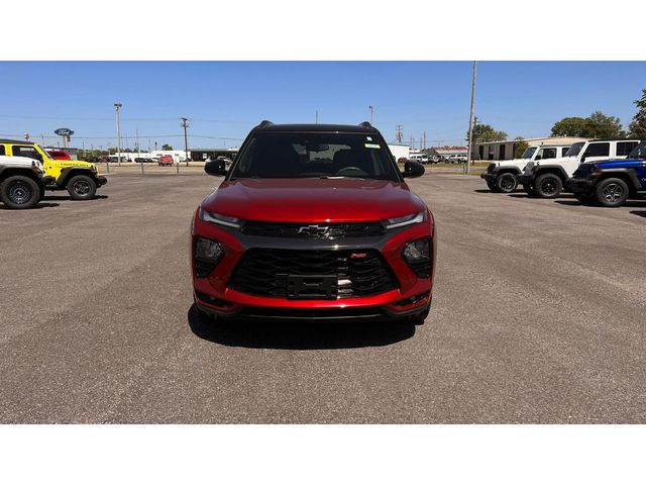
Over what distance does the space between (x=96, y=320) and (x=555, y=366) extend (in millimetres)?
3626

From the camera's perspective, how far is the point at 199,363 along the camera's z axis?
3.11 m

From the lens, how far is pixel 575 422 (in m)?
2.45

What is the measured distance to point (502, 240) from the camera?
25.9ft

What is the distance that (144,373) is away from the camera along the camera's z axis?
2.97m

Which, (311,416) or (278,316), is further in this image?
(278,316)

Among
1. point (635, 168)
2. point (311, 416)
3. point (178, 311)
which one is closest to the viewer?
point (311, 416)

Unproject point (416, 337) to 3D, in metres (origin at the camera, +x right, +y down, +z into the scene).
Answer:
(0.73, 0.75, 3.59)

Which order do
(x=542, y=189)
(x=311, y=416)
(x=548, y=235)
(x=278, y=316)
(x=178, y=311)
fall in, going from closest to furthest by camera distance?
1. (x=311, y=416)
2. (x=278, y=316)
3. (x=178, y=311)
4. (x=548, y=235)
5. (x=542, y=189)

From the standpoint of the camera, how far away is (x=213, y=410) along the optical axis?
8.35 ft

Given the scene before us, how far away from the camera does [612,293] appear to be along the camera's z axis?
4848 millimetres

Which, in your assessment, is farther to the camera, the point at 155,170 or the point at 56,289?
the point at 155,170

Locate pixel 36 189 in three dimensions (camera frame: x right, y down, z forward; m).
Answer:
(-8.18, -1.51, 13.05)

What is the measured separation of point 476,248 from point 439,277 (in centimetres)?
213

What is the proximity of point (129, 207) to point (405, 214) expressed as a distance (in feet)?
38.8

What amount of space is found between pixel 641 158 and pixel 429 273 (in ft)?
43.6

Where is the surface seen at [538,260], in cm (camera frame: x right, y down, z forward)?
(302, 25, 641)

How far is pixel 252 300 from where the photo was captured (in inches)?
119

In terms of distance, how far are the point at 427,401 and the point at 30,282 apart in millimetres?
4692

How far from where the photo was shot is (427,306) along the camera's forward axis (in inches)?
132

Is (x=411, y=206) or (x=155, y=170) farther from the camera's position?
(x=155, y=170)

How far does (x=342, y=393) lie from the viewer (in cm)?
273

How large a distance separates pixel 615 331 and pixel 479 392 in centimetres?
176
